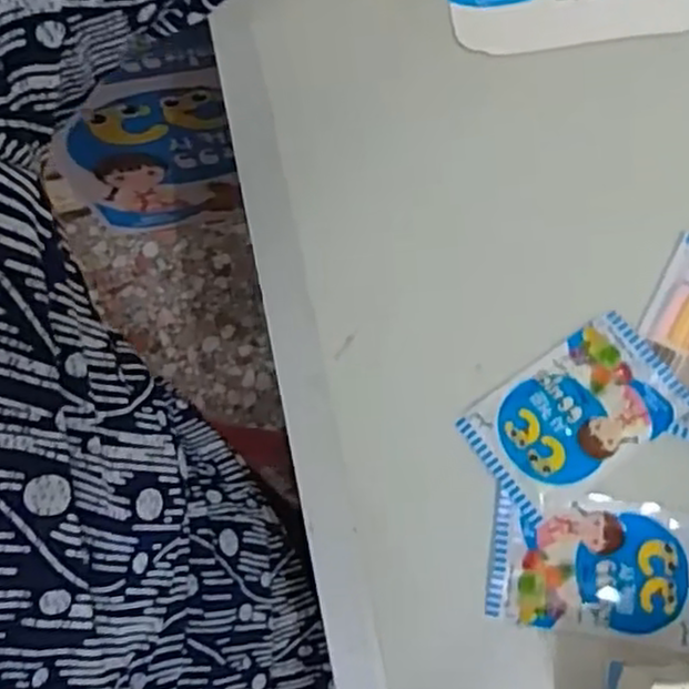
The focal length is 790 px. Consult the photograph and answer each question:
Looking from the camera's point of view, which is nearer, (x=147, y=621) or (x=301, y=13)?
(x=147, y=621)

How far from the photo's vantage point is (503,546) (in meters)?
0.40

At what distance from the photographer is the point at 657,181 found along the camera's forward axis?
0.44 meters

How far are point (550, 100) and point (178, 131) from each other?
1.726ft

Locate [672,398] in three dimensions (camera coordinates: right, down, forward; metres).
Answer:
(0.166, 0.027, 0.404)

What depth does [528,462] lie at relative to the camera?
398 millimetres

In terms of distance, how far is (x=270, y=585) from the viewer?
477mm

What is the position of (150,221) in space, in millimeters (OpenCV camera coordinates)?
(-264, -168, 1076)

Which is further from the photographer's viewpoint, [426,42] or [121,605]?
[426,42]

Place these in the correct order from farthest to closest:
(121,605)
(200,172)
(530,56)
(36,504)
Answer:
(200,172) > (530,56) > (121,605) > (36,504)

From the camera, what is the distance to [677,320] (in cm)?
41.5

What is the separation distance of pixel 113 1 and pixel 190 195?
0.78 metres

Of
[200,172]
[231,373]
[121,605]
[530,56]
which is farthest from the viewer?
[231,373]

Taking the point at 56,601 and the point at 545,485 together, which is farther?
the point at 545,485

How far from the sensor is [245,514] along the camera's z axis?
473 mm

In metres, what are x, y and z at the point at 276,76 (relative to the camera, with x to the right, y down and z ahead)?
(-0.039, -0.156, 0.458)

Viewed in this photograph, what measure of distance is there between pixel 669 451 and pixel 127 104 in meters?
0.64

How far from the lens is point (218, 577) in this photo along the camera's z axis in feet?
1.43

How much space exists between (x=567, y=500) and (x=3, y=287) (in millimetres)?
278

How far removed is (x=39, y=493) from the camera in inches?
10.95

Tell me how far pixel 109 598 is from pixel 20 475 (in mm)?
78

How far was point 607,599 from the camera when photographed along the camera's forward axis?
384 millimetres

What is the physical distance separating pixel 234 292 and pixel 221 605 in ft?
2.29
